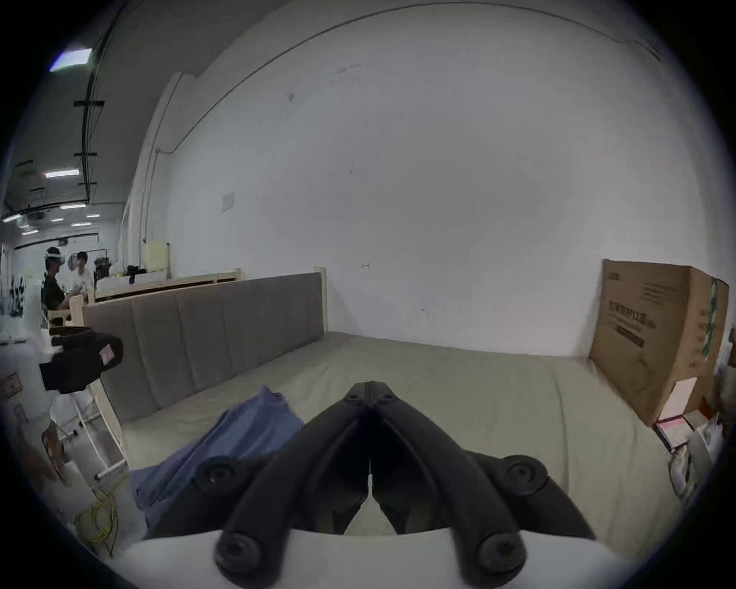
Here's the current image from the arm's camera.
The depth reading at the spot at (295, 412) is 54.5 centimetres.
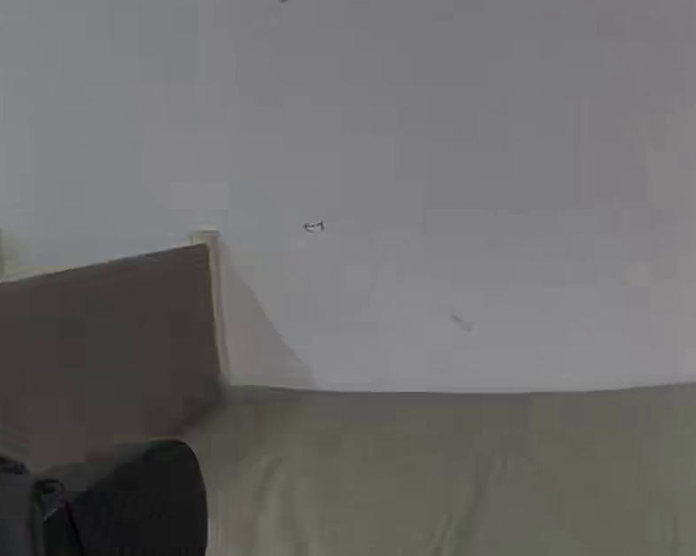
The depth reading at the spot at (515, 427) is 92.5 centimetres.
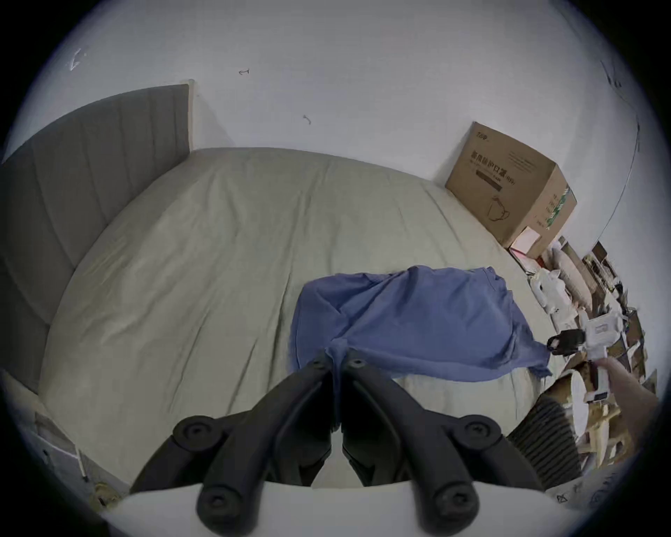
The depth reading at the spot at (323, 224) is 45.1 centimetres.
